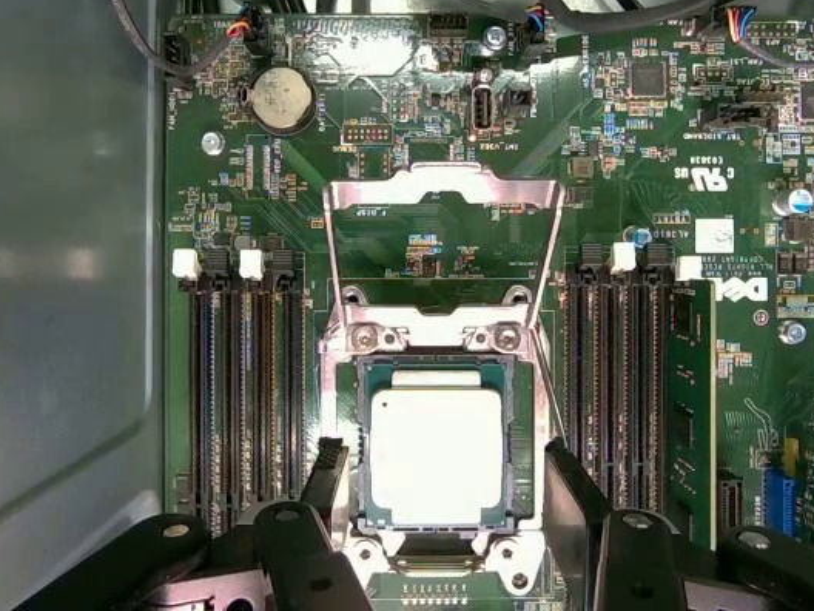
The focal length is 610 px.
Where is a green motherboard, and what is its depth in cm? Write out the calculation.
Position in the image: (702, 178)
Edges: (530, 521), (546, 23)
Apparent span = sqrt((546 - 530)**2 + (521 - 23)**2) = 498 px
True span ~ 16.9 cm
Depth = focal length * true span / apparent span = 610 * 16.9 / 498 = 20.7 cm
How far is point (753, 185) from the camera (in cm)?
20.7
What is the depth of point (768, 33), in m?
0.208
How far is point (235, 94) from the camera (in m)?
0.205
